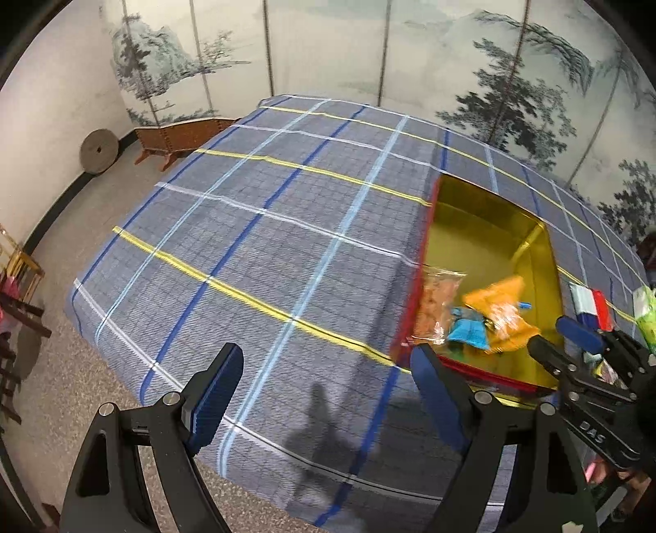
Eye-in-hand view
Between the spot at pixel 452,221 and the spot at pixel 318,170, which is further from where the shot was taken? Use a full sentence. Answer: Between the spot at pixel 318,170 and the spot at pixel 452,221, the object deeper in the scene is the spot at pixel 318,170.
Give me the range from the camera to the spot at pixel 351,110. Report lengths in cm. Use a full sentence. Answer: In camera coordinates, the spot at pixel 351,110 has a depth of 49.1 cm.
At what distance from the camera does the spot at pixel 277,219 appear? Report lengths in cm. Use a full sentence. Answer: The distance between the lens and the spot at pixel 277,219 is 29.4 cm.
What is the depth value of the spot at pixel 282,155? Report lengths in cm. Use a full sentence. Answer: The camera sees the spot at pixel 282,155 at a depth of 37.4 cm.
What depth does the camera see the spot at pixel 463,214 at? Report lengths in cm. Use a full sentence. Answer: The spot at pixel 463,214 is at a depth of 30.7 cm.
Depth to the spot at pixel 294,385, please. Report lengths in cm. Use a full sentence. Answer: Along the camera's viewing axis, the spot at pixel 294,385 is 19.6 cm out.
